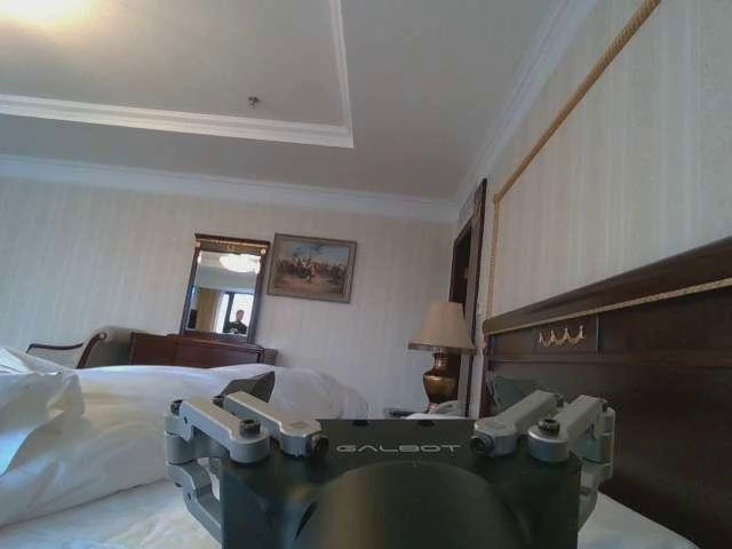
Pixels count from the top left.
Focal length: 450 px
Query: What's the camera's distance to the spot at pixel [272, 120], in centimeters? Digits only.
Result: 346.1
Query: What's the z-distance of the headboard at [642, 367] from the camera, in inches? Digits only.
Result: 39.1
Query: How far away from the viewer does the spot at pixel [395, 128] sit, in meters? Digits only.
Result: 3.139
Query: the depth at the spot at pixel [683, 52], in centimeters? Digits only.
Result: 104.3
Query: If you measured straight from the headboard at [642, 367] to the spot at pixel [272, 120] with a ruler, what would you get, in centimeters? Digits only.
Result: 313.4
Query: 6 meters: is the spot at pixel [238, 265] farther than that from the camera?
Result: No
